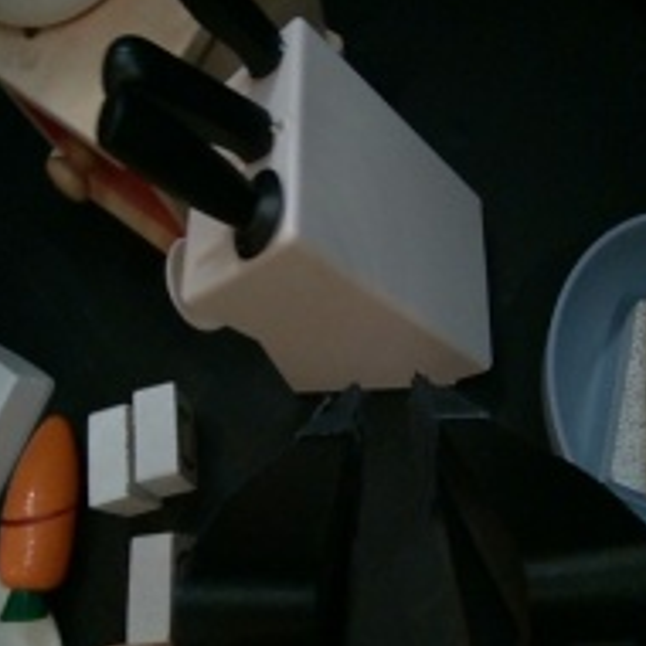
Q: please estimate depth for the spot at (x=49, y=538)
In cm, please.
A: 27.7 centimetres
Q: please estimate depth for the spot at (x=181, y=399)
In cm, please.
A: 28.7 centimetres
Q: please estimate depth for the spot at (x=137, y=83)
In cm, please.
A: 15.5 centimetres
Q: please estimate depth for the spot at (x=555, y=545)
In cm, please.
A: 7.2 centimetres
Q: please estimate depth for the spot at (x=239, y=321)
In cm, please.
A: 22.0 centimetres
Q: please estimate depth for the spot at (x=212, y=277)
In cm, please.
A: 19.7 centimetres
